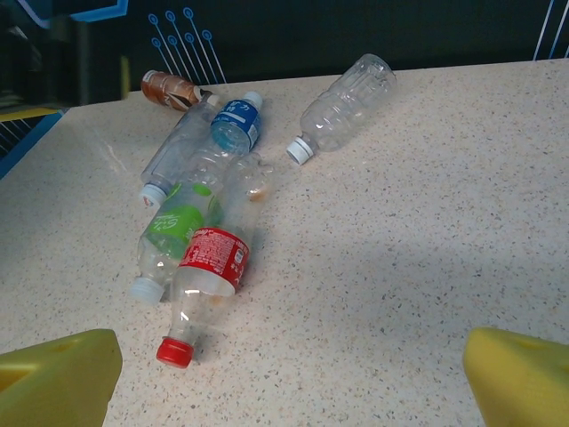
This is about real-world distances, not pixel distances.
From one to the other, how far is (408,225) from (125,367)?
0.324m

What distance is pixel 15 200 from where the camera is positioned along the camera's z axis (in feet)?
1.930

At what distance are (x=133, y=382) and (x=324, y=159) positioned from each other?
0.332 metres

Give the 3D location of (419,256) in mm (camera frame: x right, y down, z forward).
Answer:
(131, 39, 342)

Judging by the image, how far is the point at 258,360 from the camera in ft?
1.046

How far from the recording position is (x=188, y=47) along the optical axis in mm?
627

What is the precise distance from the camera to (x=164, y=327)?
0.365 meters

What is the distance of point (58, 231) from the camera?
0.506 meters

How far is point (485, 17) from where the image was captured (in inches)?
18.41

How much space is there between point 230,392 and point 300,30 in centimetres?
51.8

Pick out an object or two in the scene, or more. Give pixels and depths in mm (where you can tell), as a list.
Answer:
- green-label bottle (179, 223): 373 mm
- unlabelled bottle (341, 108): 431 mm
- plastic bottles (213, 195): 408 mm
- clear white-capped bottle (179, 147)
- red-label bottle (208, 268): 324 mm
- blue-label bottle (236, 124): 462 mm

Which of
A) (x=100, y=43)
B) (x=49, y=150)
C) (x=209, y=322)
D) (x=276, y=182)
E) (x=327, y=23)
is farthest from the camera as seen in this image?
(x=49, y=150)

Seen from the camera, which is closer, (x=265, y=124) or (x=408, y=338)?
(x=408, y=338)

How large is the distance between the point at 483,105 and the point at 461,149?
0.086m

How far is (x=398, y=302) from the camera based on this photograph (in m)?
0.319

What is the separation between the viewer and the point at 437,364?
281 mm

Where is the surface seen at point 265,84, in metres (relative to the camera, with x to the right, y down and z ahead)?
(-0.036, -0.235, 0.613)

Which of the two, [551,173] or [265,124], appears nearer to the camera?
[551,173]
